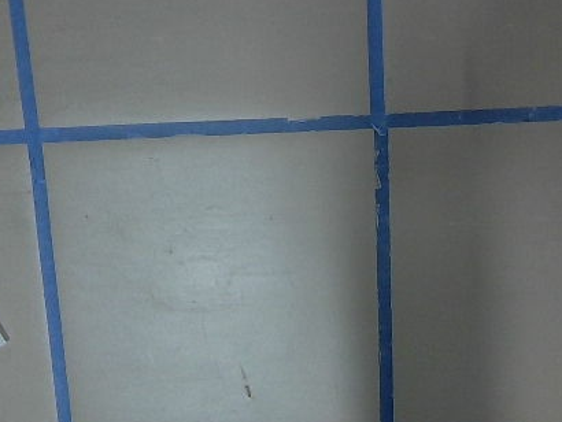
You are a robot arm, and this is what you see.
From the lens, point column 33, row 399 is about 48 centimeters away.
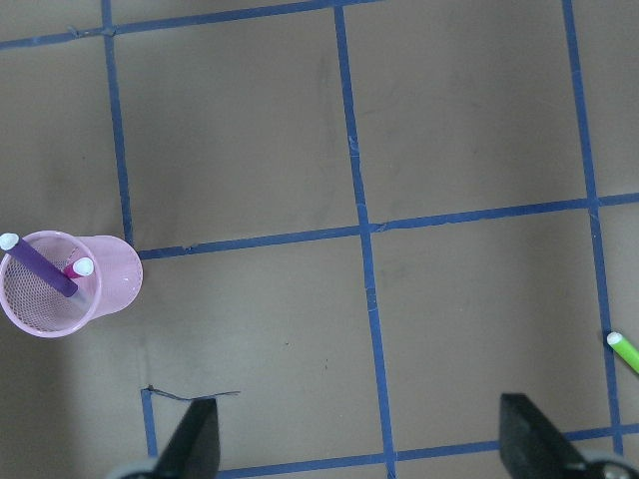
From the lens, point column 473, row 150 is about 48 centimeters away.
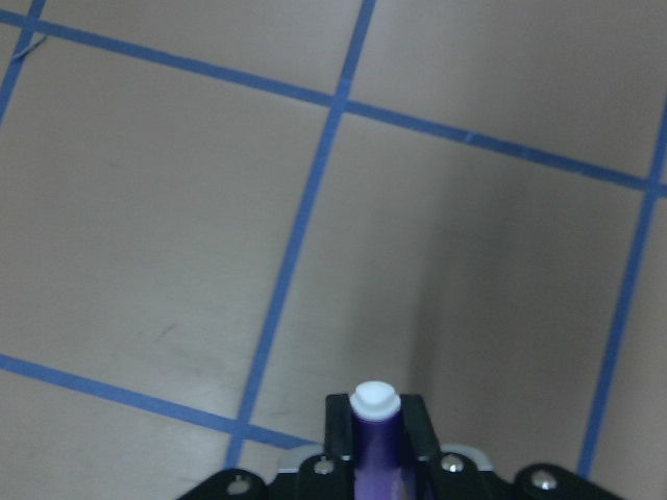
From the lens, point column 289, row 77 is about 39 centimeters away.
